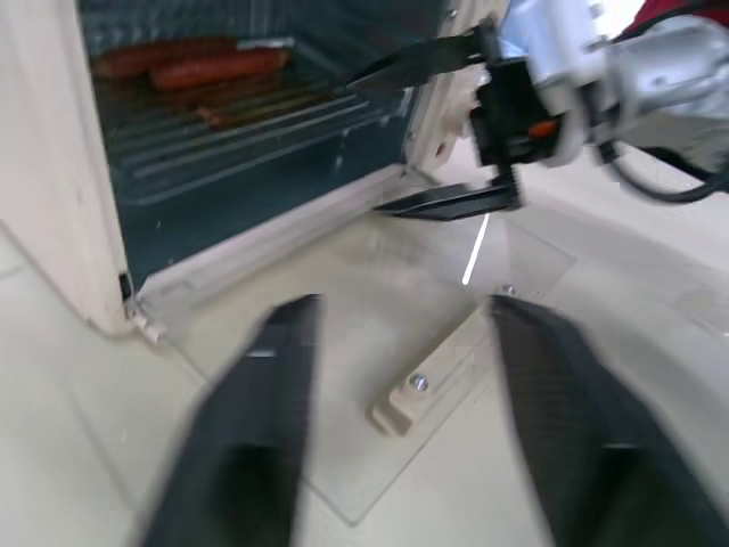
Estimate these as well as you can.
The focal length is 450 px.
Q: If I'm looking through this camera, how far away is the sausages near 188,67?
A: ~0.321 metres.
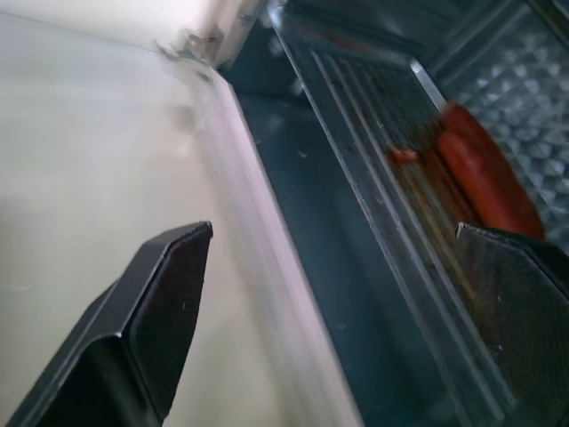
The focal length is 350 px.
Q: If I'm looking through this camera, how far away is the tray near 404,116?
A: ~0.306 metres.
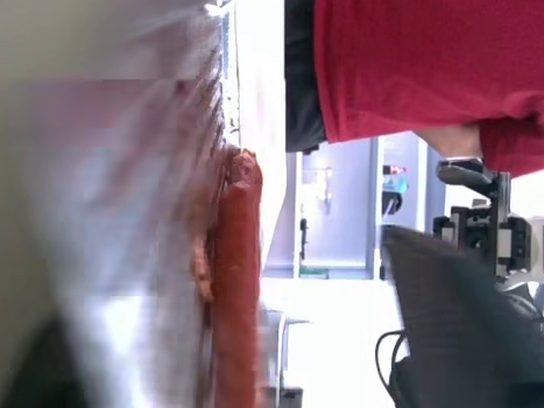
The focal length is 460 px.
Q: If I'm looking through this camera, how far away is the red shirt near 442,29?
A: ~0.747 metres.
